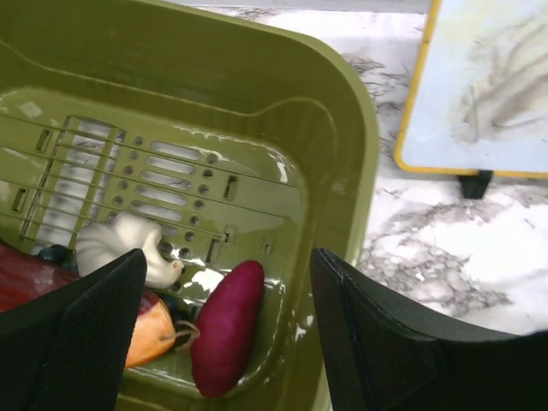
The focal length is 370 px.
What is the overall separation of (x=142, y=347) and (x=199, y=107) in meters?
0.209

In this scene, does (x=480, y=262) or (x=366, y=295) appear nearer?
(x=366, y=295)

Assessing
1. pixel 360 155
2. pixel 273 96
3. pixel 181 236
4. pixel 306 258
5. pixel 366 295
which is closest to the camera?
pixel 366 295

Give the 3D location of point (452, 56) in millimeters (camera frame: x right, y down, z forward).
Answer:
(147, -123, 318)

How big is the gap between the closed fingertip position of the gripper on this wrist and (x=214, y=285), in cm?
19.6

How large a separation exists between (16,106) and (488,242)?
0.494m

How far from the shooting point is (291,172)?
14.35 inches

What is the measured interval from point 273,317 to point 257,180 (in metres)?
0.129

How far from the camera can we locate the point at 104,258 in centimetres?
29.2

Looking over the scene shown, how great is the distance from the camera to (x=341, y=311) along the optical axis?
4.13 inches

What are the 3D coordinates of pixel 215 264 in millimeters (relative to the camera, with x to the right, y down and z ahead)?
(-55, 54, 340)

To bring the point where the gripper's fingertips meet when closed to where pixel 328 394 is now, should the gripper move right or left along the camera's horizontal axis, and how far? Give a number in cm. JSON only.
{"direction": "right", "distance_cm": 4.6}

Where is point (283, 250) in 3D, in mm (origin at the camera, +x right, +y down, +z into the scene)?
(8, 42, 346)

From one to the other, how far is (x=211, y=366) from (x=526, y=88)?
34.8 centimetres

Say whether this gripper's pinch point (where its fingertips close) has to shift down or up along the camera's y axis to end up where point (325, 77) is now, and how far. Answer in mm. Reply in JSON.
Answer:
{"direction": "up", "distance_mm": 102}

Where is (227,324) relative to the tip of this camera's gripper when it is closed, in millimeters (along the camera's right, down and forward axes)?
(-17, 71, 131)

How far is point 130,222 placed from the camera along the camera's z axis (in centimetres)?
32.4

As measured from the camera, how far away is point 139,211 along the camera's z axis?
0.350 meters

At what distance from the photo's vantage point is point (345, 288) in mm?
103

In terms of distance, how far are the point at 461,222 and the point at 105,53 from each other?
0.366 m

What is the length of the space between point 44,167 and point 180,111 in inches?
5.76

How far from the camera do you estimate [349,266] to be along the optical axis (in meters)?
0.123

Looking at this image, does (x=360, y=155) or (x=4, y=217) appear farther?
(x=4, y=217)

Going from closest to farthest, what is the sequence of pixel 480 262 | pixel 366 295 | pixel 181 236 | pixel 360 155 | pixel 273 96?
pixel 366 295 < pixel 360 155 < pixel 273 96 < pixel 181 236 < pixel 480 262

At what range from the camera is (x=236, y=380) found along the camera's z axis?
291 millimetres

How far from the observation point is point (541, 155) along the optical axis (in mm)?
365
